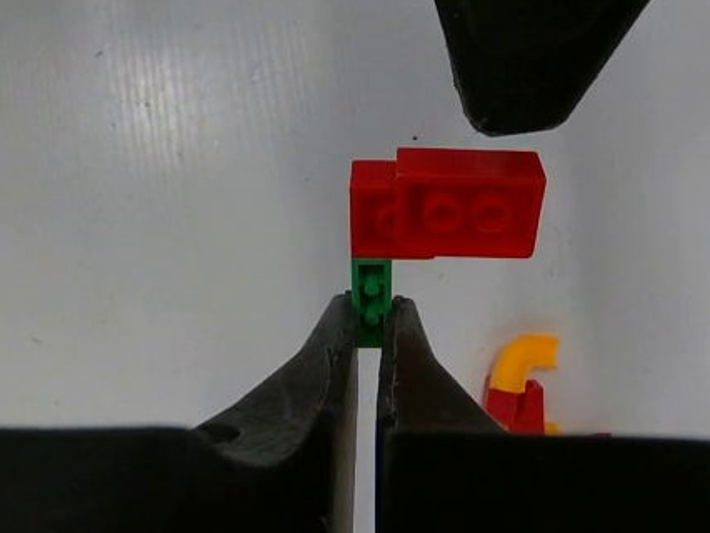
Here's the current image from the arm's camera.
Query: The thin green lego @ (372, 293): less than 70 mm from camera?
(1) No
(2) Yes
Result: 1
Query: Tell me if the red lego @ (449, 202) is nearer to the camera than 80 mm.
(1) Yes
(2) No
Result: 2
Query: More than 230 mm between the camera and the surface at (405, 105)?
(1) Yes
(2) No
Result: 1
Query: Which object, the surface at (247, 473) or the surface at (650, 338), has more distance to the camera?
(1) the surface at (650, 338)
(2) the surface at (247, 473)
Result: 1
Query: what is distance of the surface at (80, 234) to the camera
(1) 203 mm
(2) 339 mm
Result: 2
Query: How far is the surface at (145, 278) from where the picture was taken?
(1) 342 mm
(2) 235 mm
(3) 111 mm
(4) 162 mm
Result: 1
